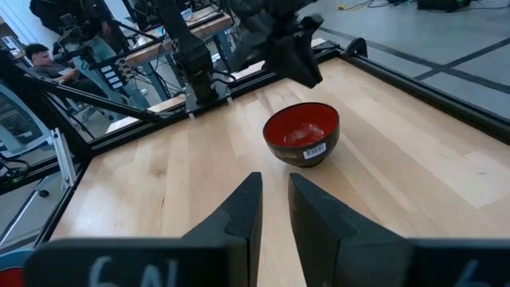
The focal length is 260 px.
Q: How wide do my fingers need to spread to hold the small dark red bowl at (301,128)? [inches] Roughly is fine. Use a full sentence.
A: Side to side, the width of the small dark red bowl at (301,128) is about 4 inches.
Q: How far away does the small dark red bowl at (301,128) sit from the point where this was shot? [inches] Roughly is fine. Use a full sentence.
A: In this image, the depth of the small dark red bowl at (301,128) is roughly 17 inches.
